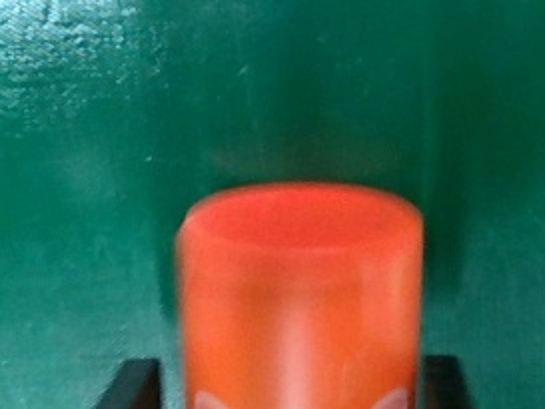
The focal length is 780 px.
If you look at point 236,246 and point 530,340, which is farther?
point 530,340

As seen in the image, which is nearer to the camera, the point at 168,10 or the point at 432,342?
the point at 168,10

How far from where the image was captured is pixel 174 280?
0.177 metres

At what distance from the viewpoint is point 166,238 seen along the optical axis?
0.570 feet

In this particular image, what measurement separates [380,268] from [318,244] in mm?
11

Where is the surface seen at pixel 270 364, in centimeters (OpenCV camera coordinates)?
(0.0, 2.5, 13.0)

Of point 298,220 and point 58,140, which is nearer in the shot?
point 298,220

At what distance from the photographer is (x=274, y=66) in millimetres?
160

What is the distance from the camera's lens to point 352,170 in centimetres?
16.5

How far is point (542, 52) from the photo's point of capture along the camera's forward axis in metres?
0.155

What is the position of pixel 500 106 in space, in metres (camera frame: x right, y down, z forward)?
(0.048, -0.021, 0.160)

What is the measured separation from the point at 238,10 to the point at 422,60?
0.129ft

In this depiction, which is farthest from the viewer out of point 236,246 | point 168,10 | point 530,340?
point 530,340

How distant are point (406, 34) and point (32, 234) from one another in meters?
0.091

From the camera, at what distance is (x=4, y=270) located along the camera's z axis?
17.7 cm

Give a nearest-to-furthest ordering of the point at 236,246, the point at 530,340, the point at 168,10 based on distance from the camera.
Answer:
the point at 236,246 → the point at 168,10 → the point at 530,340

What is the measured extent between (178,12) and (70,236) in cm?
5.5

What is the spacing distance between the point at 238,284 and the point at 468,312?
0.069 metres

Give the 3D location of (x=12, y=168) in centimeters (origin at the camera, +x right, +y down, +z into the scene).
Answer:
(-5.5, -0.8, 17.0)

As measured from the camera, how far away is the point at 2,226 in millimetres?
174

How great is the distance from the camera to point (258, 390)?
131 mm

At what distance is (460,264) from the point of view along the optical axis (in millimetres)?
172
